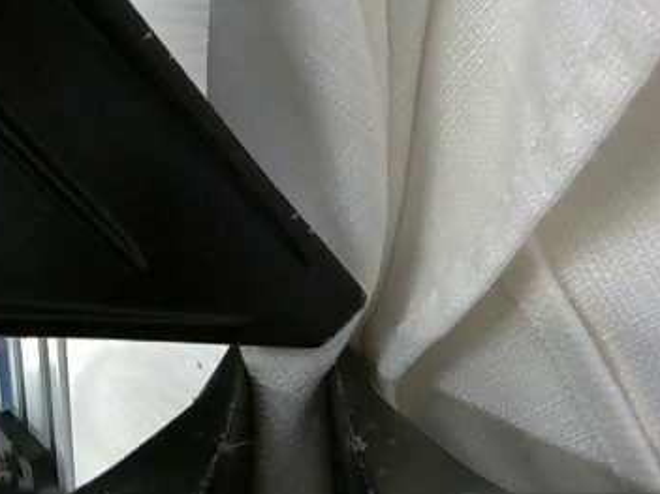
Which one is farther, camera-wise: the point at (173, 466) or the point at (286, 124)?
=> the point at (286, 124)
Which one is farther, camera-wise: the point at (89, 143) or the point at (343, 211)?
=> the point at (343, 211)
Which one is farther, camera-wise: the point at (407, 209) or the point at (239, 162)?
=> the point at (407, 209)
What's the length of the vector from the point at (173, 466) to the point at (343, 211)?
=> 6 centimeters
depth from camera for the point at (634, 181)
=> 10 centimeters
